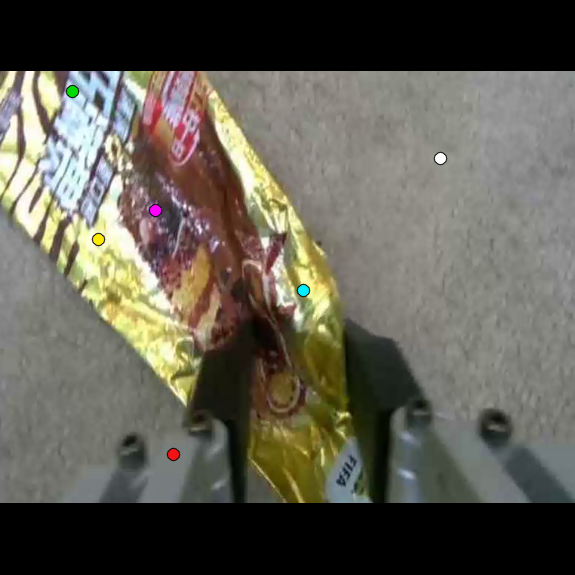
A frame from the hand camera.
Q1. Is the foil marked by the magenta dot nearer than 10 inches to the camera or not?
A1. Yep.

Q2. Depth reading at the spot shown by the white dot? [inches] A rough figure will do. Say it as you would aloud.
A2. Six inches.

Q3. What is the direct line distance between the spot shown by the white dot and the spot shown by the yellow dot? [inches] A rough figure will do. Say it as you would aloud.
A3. Five inches.

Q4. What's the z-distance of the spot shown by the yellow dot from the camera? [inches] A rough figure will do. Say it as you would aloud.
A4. Five inches.

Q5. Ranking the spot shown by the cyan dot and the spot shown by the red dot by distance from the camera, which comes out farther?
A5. The spot shown by the cyan dot.

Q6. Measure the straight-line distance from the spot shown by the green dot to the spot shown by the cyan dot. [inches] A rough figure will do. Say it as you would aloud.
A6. Four inches.

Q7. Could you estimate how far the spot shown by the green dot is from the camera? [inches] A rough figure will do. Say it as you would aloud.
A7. Five inches.

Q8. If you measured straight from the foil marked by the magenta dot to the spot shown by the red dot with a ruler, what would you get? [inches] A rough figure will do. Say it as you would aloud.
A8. Three inches.

